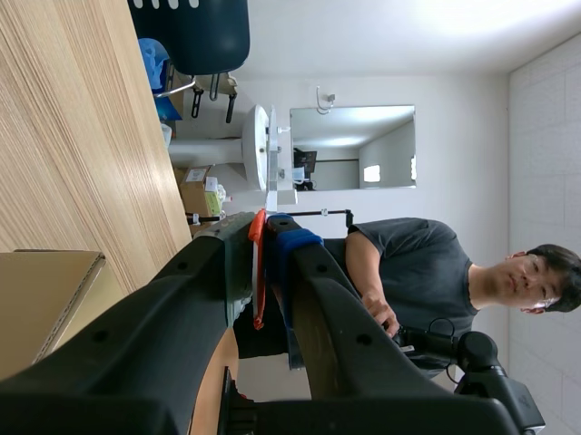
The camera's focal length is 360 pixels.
Query: the camera and the person located at (x=409, y=271) less than 30 inches apart?
Result: no
Query: Tell me the distance between the person located at (x=409, y=271) and the spot at pixel (x=99, y=125).
Result: about 35.2 inches
Query: Is the spot at pixel (x=392, y=297) in excess of 90 inches from the lens?
Result: no
Query: Would you say the spot at pixel (x=520, y=233) lies more than 50 inches from where the camera is?
Result: yes
Query: Is the spot at pixel (x=33, y=294) farther from the camera than the spot at pixel (x=416, y=58)?
Result: no
